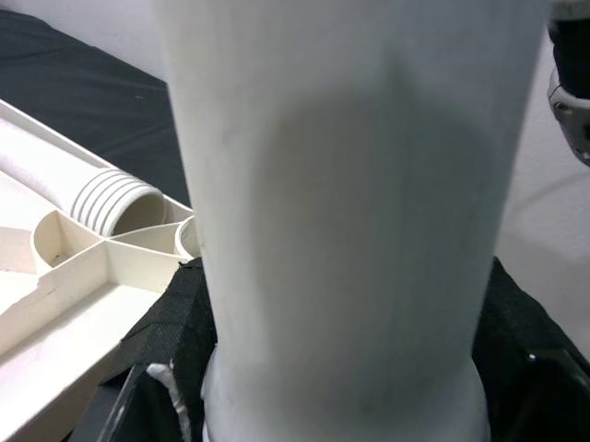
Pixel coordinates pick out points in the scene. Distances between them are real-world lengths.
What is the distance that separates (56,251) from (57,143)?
10.1 cm

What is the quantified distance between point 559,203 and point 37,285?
467 millimetres

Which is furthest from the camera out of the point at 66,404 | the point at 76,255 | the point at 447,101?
the point at 76,255

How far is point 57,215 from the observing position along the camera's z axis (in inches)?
7.89

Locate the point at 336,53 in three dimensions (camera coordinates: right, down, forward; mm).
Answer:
(5, -20, 43)

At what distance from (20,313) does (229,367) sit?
0.16 meters

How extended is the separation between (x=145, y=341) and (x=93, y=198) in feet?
0.57

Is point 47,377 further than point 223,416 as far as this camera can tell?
Yes

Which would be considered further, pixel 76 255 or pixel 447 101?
pixel 76 255

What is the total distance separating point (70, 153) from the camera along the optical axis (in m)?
0.25

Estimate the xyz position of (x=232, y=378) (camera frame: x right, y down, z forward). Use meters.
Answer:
(-0.010, 0.026, 0.061)

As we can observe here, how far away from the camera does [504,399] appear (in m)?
0.06

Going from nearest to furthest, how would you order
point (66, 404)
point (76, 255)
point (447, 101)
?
point (447, 101)
point (66, 404)
point (76, 255)

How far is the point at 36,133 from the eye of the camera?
0.27 metres

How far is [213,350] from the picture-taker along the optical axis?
7.1 cm

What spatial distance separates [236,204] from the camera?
0.178 feet

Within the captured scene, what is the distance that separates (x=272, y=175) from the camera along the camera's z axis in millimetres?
50

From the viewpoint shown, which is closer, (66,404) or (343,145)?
(343,145)

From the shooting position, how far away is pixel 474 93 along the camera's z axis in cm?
4.7

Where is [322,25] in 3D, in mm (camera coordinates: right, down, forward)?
(3, -23, 43)

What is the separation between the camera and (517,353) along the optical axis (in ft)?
0.20

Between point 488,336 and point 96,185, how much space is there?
218 mm

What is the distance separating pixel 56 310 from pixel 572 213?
1.555 feet
